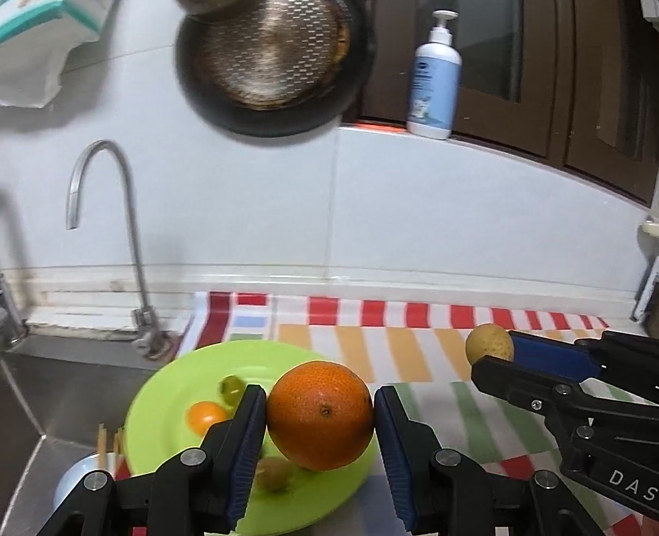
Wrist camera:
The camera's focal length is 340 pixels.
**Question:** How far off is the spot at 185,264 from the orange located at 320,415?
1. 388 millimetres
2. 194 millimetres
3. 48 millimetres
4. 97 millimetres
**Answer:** 1

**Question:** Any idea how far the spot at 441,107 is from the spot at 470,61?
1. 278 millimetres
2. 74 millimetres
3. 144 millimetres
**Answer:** 3

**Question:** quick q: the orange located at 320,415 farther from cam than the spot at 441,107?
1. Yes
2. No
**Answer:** 2

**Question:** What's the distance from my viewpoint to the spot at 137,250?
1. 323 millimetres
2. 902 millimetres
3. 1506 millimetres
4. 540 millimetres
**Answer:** 1

